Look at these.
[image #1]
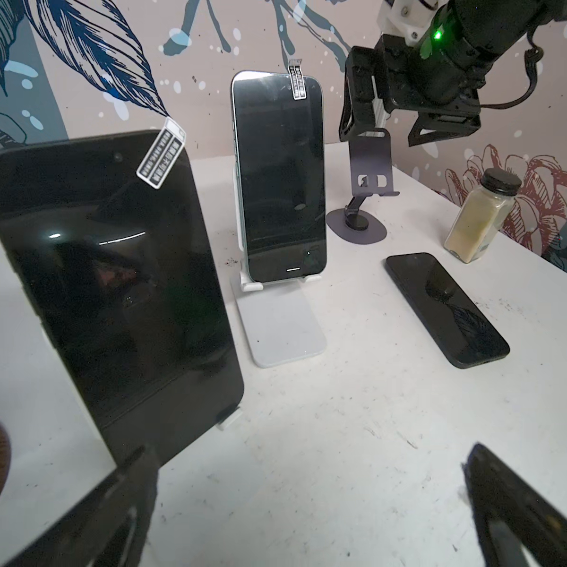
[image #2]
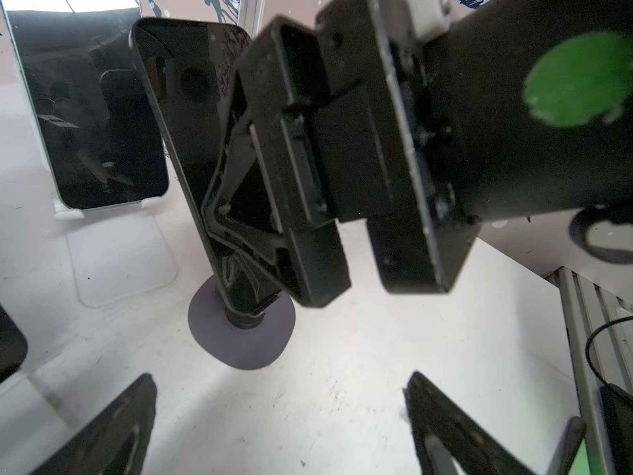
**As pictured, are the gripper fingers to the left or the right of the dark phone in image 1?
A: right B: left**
A

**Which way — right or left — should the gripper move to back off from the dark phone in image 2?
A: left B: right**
B

